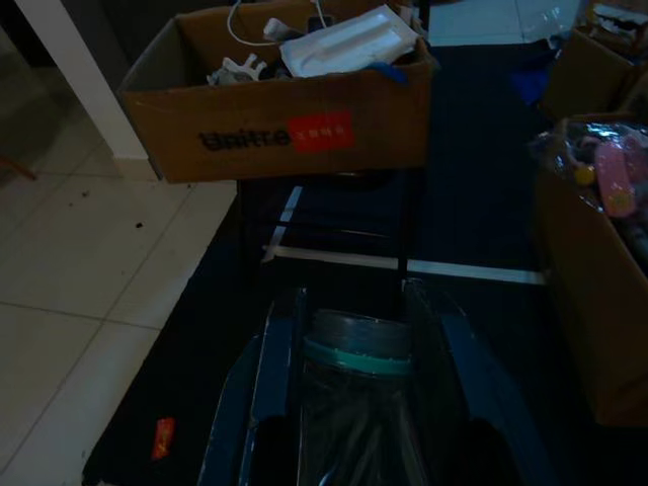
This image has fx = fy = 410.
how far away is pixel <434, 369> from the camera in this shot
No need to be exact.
0.08 meters
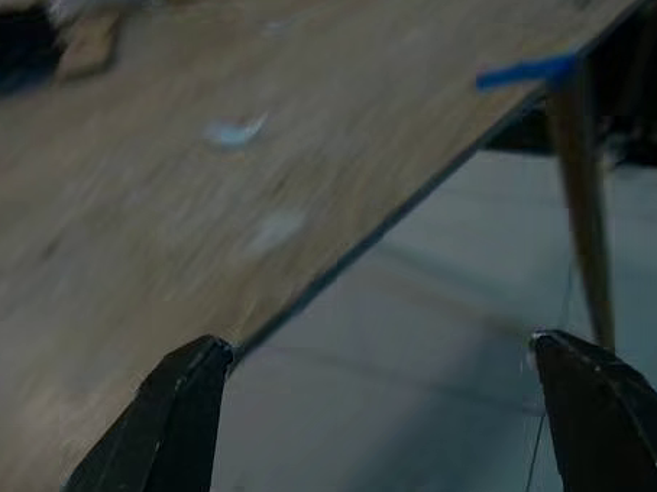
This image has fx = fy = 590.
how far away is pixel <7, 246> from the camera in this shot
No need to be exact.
0.30 meters
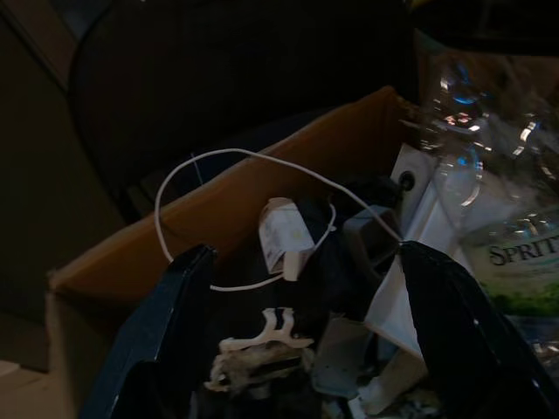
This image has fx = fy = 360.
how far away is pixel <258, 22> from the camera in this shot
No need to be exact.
0.40 meters
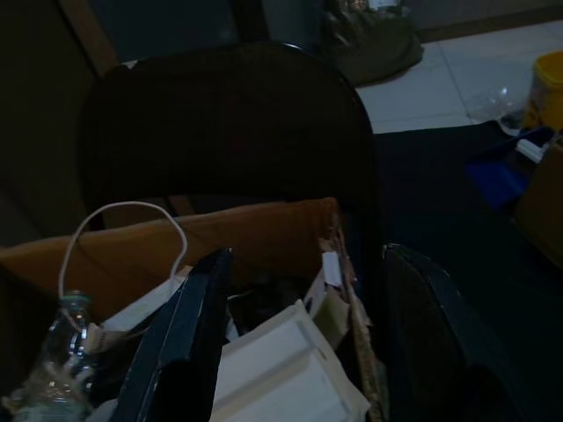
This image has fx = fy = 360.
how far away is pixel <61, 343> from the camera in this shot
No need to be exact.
0.38 meters
